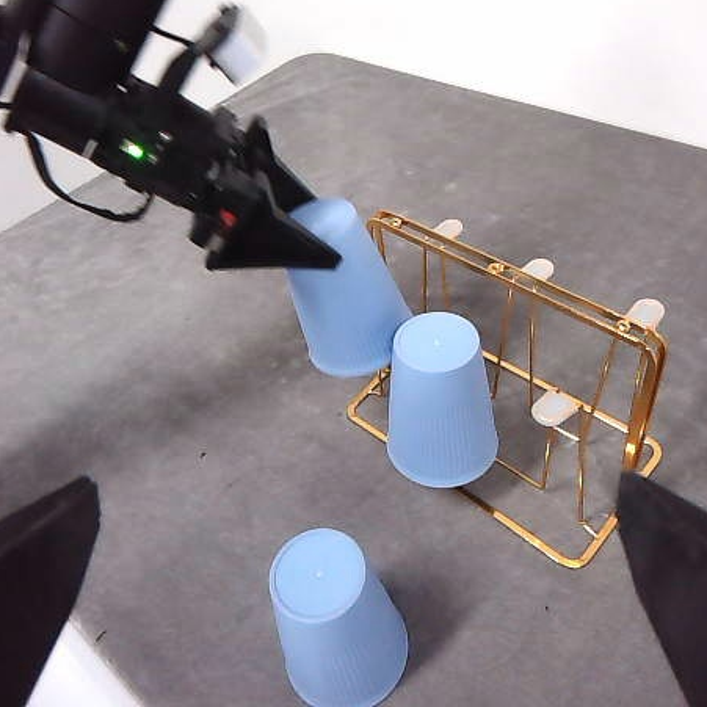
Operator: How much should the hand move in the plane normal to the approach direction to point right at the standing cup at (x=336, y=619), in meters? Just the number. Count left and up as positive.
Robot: [0.01, -0.19]
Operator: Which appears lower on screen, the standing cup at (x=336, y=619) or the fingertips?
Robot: the standing cup at (x=336, y=619)
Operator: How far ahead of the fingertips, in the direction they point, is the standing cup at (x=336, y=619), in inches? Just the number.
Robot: 7
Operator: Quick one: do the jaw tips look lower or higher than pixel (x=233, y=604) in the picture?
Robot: higher
